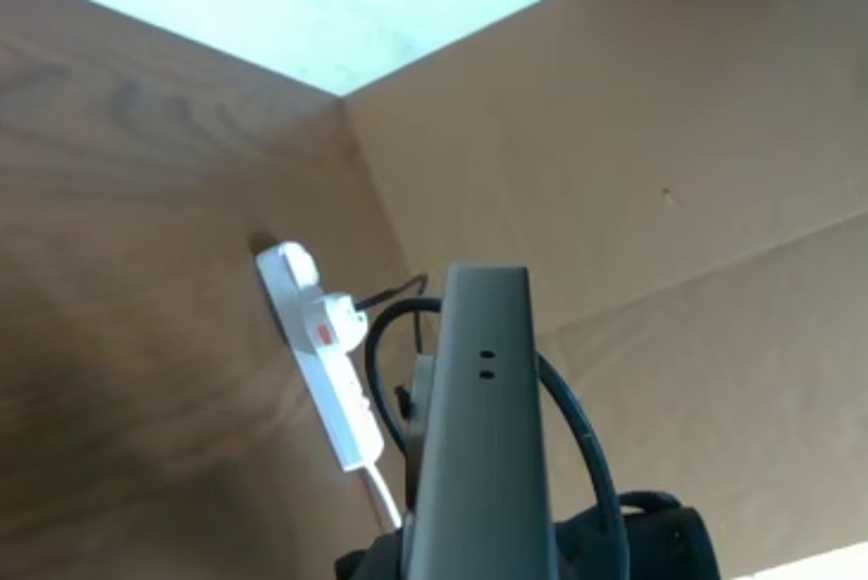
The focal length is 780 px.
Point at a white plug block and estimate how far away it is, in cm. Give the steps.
Position in the image: (325, 325)
Opposite edges: (290, 245), (378, 451)
Size in pixels = √((378 − 290)² + (451 − 245)²) = 224 px
Physical size ≈ 20.0 cm
Distance from the camera = focal length × physical size / size in pixels = 780 × 20.0 / 224 = 69.6 cm
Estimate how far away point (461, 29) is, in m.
1.018
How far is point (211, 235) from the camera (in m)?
0.617
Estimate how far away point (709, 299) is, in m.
1.004
